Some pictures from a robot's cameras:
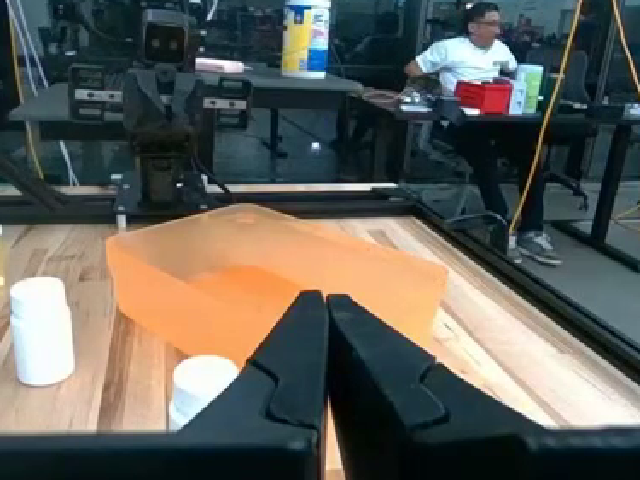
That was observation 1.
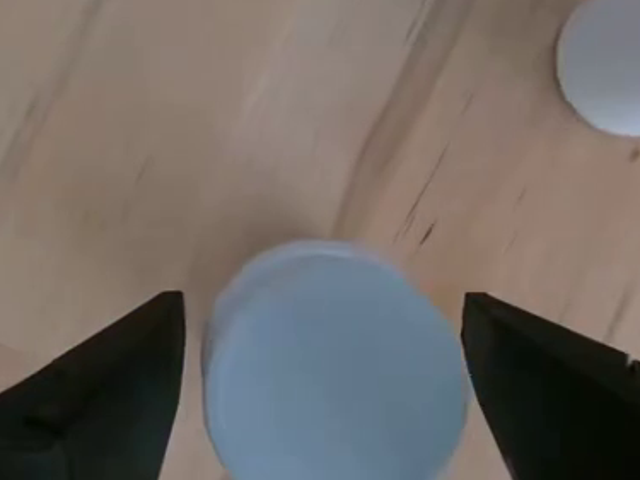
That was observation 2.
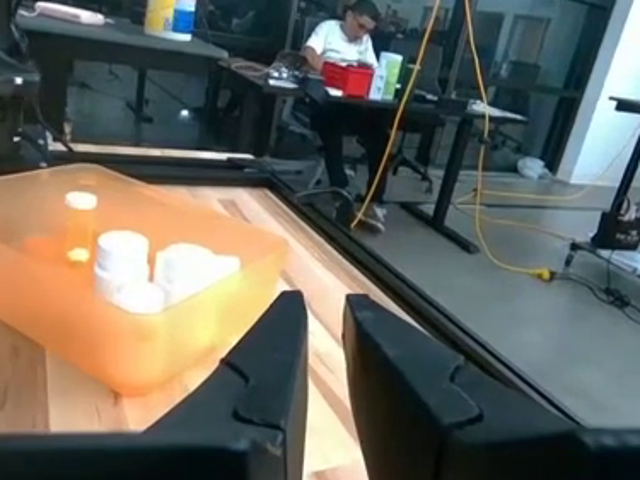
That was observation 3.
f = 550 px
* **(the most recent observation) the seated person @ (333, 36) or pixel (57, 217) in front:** Pixel (57, 217).
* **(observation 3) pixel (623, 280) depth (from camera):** 3335 mm.
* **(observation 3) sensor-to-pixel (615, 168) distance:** 4896 mm.
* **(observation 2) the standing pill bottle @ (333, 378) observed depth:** 92 mm.
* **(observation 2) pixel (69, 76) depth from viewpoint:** 145 mm.
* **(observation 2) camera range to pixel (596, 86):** 143 mm.
